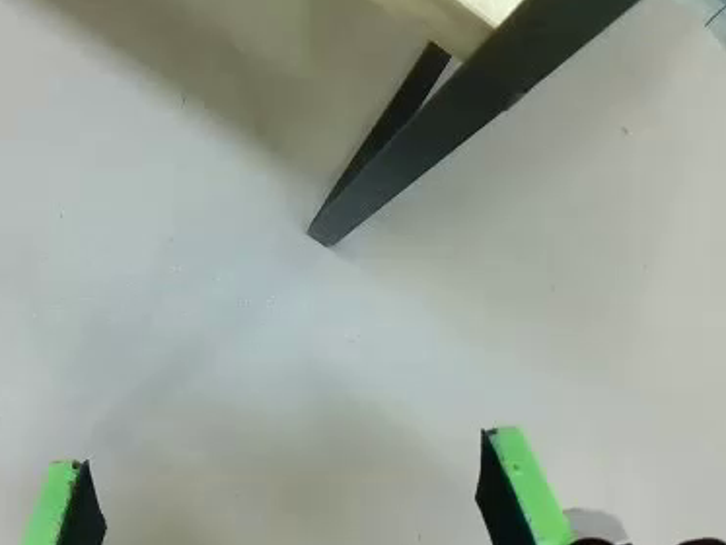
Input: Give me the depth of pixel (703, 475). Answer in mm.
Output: Somewhere near 296 millimeters.
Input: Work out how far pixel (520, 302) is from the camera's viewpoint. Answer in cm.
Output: 28.0 centimeters from the camera.
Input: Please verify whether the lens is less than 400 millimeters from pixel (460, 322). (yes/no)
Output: Yes
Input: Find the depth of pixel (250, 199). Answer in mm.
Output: Estimated at 257 millimeters.
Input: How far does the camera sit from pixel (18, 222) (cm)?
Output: 23.3 centimeters.
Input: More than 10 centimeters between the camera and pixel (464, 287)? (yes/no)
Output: Yes
